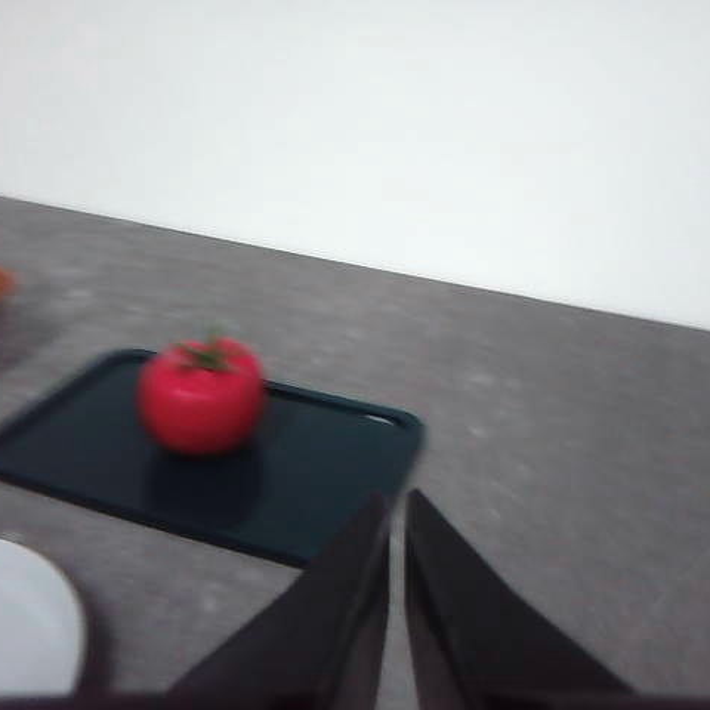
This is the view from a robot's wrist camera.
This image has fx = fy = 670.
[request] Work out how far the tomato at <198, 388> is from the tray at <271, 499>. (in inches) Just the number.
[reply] 3.2
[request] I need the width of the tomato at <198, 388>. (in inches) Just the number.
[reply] 3.1
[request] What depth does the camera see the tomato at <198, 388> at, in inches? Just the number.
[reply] 16.2
